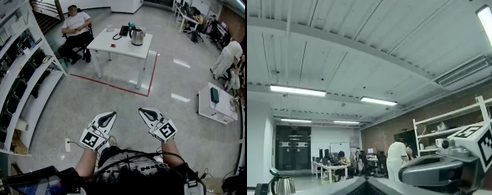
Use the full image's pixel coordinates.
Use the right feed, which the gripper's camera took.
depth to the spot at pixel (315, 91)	262.7 centimetres
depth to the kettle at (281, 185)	69.1 centimetres
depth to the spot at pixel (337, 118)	523.0 centimetres
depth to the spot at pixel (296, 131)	484.7 centimetres
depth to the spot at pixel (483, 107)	219.0 centimetres
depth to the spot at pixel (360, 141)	540.9 centimetres
